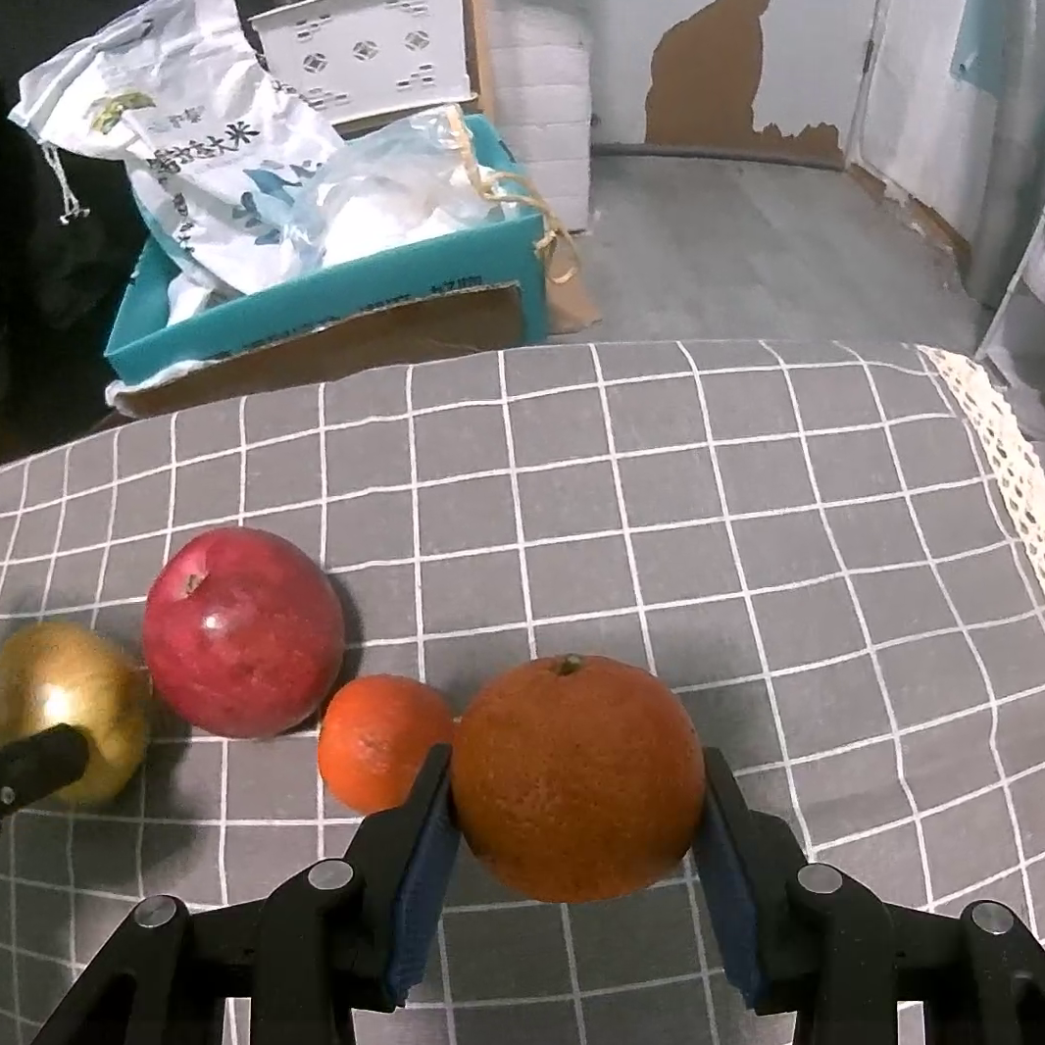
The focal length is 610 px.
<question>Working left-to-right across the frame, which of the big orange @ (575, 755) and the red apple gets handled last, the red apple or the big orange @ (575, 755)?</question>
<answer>the big orange</answer>
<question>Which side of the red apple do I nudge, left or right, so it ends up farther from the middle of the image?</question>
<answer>right</answer>
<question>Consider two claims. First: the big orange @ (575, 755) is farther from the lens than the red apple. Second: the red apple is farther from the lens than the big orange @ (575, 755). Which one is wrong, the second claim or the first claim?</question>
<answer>the first claim</answer>
